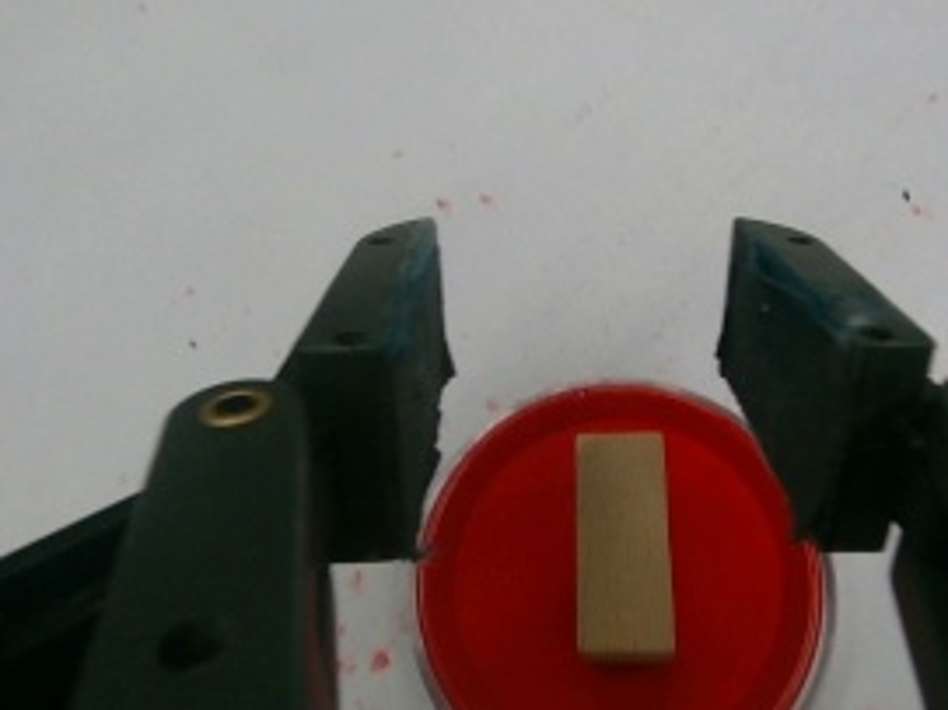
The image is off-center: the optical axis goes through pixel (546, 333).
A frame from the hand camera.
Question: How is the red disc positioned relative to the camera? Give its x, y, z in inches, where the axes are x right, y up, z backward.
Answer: (-0.1, -2.6, -5.3)

